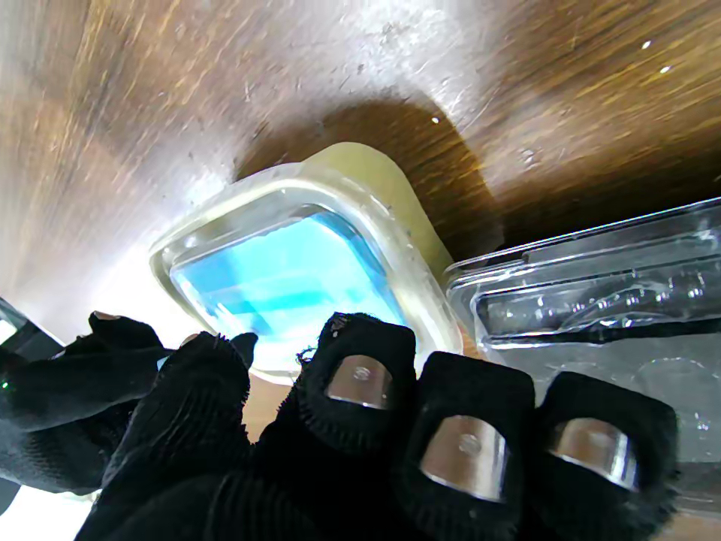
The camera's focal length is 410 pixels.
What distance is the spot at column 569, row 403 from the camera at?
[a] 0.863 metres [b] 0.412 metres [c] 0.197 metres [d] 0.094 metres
d

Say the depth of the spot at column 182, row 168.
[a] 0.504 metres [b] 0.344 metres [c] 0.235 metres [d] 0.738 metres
c

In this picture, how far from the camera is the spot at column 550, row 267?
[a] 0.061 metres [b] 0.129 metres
b

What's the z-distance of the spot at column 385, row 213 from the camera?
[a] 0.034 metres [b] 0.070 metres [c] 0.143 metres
c

